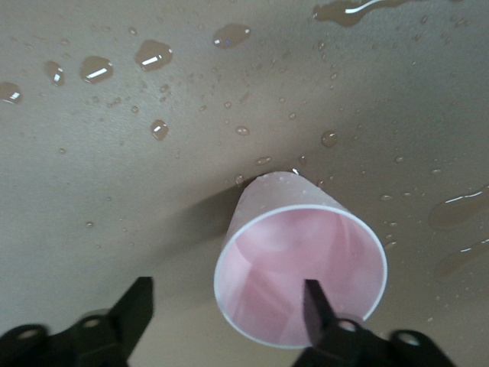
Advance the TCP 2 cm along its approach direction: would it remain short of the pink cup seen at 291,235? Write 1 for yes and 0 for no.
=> 1
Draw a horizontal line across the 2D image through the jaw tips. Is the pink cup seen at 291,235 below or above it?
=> above
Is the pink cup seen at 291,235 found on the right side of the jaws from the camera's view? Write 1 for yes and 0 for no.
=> 1
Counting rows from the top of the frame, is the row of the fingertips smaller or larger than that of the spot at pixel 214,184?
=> larger
